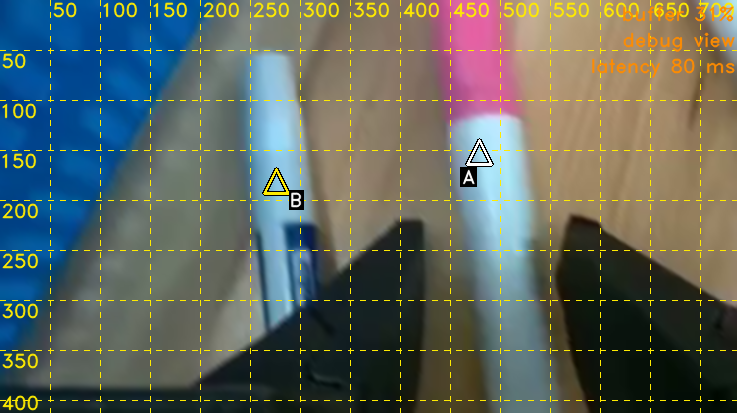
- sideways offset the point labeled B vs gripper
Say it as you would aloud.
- Three centimetres left
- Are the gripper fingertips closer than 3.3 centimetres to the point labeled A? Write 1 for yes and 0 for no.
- 1
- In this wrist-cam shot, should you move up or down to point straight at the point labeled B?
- Up
